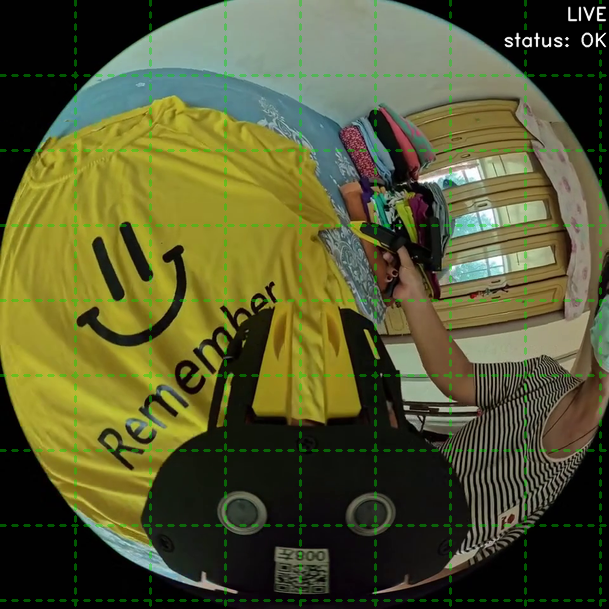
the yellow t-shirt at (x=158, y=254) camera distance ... 7.9 inches
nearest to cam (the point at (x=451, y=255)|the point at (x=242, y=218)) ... the point at (x=242, y=218)
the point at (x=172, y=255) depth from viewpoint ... 8.5 inches
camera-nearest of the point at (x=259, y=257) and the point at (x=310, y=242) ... the point at (x=259, y=257)
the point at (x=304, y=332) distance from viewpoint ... 15.2 inches
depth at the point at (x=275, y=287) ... 13.8 inches
